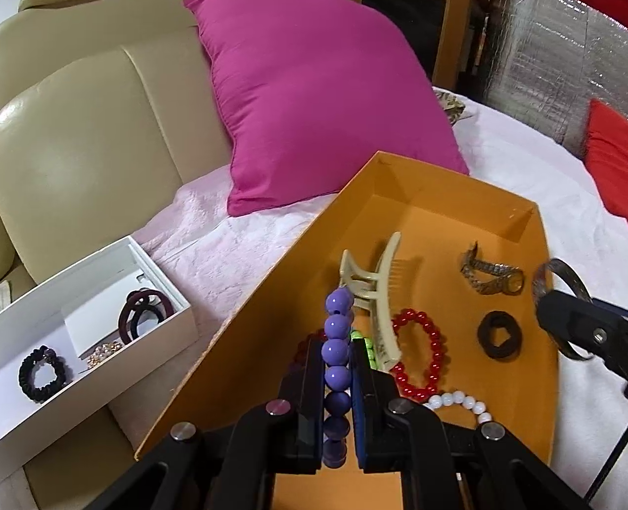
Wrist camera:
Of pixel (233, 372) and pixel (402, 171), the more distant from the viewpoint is pixel (402, 171).
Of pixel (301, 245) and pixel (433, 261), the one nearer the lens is pixel (301, 245).
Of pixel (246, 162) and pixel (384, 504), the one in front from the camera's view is pixel (384, 504).
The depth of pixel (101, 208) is 28.3 centimeters.
